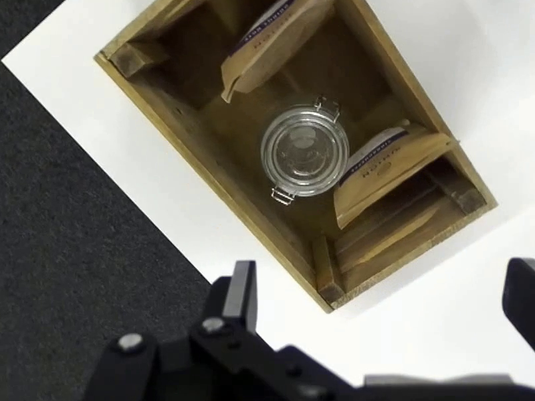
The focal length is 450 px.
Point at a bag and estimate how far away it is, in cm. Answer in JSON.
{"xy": [406, 148], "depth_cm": 44.7}
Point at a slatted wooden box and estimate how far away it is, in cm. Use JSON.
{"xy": [179, 78], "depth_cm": 54.4}
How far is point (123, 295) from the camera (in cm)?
152.4
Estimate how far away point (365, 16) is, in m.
0.397
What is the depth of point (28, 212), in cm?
140.9
